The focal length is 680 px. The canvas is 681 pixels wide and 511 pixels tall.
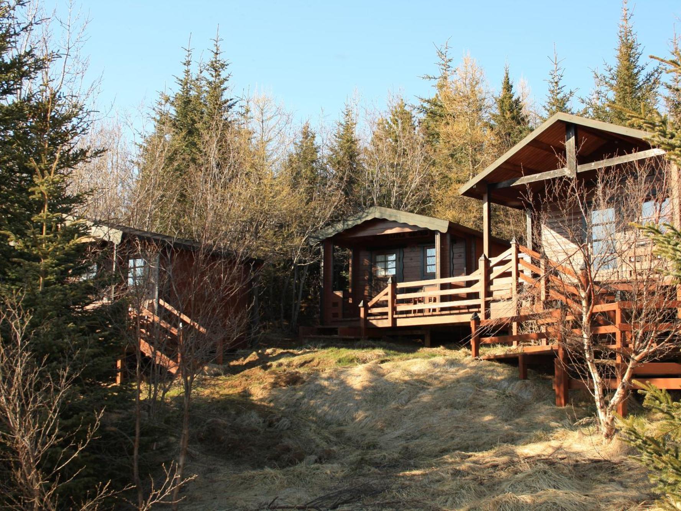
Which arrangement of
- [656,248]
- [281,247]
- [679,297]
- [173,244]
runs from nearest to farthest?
[656,248]
[679,297]
[173,244]
[281,247]

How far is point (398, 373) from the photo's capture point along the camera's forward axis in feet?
49.9

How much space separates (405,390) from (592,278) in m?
5.29

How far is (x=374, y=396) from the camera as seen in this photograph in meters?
14.4

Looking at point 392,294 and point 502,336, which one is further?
point 392,294

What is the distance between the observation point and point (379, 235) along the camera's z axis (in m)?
21.4

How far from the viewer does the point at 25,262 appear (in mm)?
9569

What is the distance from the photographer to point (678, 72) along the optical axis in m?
6.21

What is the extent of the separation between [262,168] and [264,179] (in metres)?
1.58

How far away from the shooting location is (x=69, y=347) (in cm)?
955

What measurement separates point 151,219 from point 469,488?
17945mm

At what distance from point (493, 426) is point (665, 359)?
12.2 feet

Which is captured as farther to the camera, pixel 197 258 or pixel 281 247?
pixel 281 247

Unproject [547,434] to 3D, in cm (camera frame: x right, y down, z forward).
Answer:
(343, 296, 1130)

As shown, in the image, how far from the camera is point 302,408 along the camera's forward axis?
14.4 m

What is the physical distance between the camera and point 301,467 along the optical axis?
1109 cm

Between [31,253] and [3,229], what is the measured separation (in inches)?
24.1

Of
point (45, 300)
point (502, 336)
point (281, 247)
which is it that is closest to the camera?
point (45, 300)

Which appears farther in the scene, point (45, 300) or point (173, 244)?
point (173, 244)

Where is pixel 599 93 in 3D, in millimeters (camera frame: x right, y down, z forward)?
(12549, -7823, 32941)

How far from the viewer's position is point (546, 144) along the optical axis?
55.4ft

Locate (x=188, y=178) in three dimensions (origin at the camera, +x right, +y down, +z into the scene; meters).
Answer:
(-6.18, -3.12, 27.67)

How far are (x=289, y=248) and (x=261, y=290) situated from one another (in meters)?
1.97
